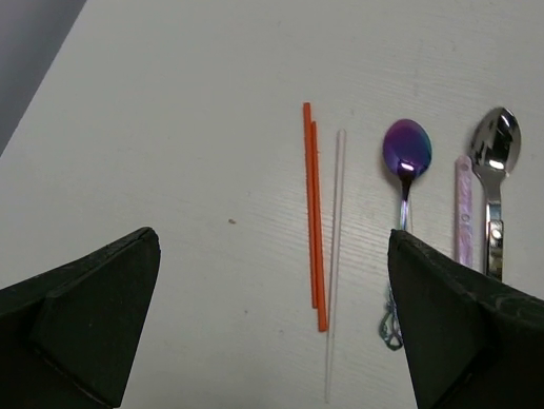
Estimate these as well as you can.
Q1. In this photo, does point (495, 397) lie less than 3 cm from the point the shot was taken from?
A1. no

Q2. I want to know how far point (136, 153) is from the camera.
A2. 40.5 cm

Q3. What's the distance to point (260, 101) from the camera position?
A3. 40.2 cm

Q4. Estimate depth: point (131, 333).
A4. 12.7 cm

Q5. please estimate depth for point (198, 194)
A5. 38.6 cm

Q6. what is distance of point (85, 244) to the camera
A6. 38.8 cm

